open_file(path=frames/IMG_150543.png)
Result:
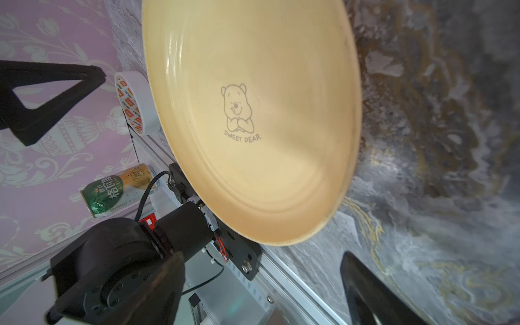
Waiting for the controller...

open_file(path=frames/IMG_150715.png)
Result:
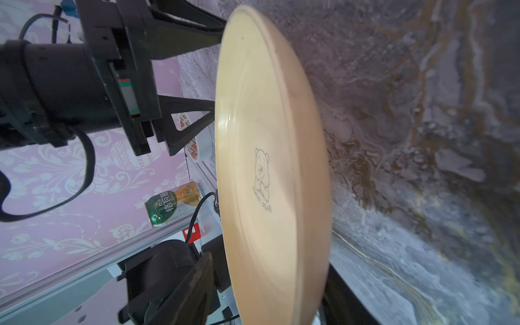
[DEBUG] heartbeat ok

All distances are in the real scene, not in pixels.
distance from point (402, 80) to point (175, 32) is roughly 123 mm
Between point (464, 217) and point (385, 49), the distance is 76 mm.
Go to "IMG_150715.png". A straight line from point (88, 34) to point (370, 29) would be 140 mm long.
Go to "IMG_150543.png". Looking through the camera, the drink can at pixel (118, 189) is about 341 mm away.
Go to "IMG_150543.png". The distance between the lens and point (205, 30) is 136 mm.
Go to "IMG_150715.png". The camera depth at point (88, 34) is 94 mm.
